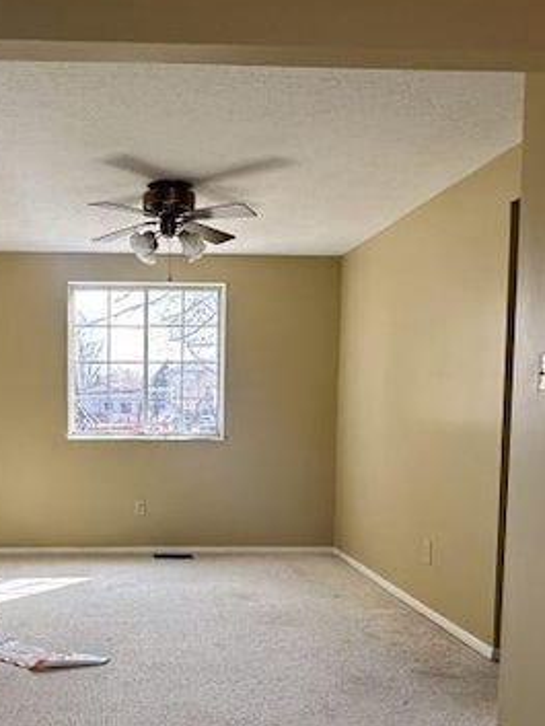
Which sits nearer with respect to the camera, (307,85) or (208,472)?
(307,85)

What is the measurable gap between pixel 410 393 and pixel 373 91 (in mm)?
2252

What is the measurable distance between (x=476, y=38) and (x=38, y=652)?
2.86 m

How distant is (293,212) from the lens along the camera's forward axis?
4847mm

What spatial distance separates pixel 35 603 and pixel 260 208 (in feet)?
8.76

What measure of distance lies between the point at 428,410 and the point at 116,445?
249 centimetres

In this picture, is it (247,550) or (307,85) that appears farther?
(247,550)

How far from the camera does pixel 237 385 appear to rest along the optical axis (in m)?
6.14

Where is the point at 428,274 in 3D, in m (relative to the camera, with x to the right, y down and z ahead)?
(0.84, -0.46, 4.70)

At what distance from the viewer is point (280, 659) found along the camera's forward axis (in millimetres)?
3504

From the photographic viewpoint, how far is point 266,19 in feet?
6.85

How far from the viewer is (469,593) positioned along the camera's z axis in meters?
4.00

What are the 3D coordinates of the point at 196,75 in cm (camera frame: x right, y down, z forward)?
(-28, -96, 276)

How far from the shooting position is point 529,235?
2.79 meters

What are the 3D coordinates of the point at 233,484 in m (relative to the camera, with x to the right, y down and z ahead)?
(-0.34, 0.99, 6.10)

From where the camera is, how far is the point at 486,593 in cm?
383

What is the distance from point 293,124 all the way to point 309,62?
1.11 metres

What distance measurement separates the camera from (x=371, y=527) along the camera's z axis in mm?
5437

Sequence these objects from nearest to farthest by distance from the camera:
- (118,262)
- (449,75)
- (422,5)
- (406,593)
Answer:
1. (422,5)
2. (449,75)
3. (406,593)
4. (118,262)

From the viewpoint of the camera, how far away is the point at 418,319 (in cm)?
479

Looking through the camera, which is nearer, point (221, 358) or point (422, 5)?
point (422, 5)

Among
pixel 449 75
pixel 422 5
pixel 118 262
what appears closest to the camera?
pixel 422 5

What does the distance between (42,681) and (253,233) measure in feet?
11.0
